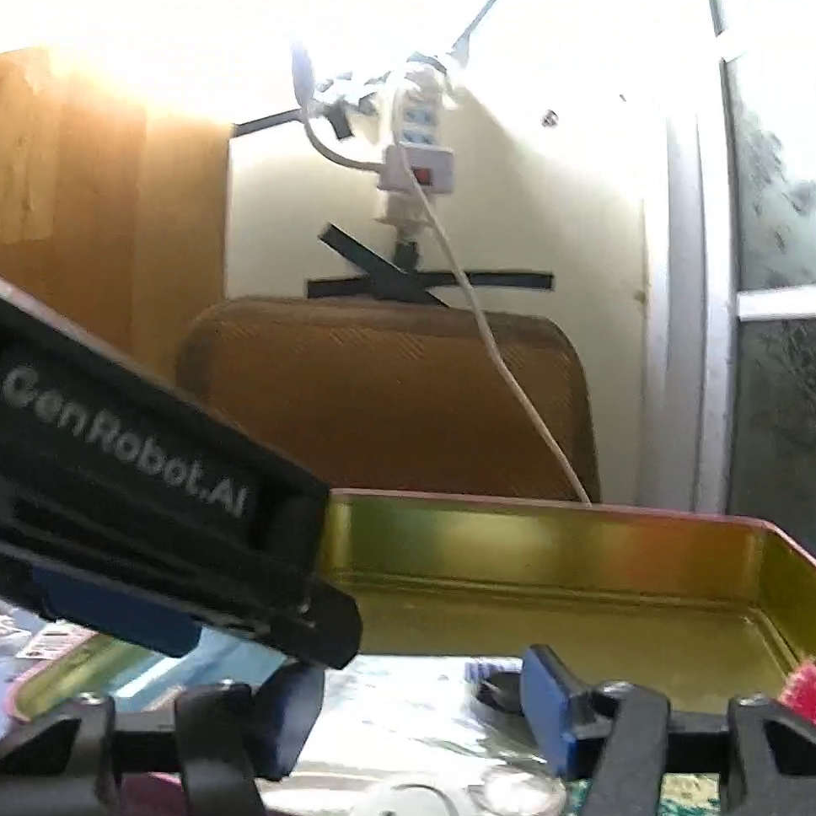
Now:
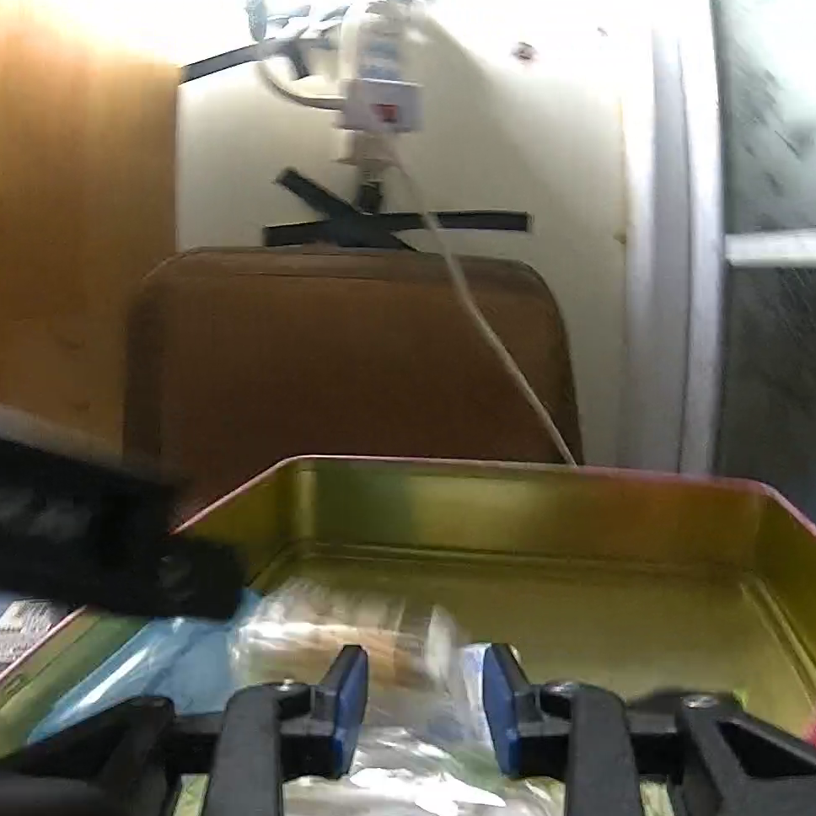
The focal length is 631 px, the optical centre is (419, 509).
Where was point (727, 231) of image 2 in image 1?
[737, 288]
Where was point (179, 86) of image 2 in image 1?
[230, 141]
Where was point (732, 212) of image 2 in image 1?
[742, 270]
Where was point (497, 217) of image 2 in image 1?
[524, 276]
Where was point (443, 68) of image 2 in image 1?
[475, 134]
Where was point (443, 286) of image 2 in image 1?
[472, 338]
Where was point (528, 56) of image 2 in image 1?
[553, 123]
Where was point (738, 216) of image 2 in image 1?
[748, 273]
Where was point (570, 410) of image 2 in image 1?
[588, 455]
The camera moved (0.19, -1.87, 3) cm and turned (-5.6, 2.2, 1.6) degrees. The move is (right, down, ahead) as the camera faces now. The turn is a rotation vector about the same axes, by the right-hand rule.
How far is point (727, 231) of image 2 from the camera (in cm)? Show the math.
Same point in image 1: (737, 288)
Lens distortion: too large to triangulate
Depth ≈ 45.6 cm
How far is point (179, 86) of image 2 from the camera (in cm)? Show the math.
Same point in image 1: (230, 141)
Lens distortion: too large to triangulate
Depth ≈ 41.5 cm
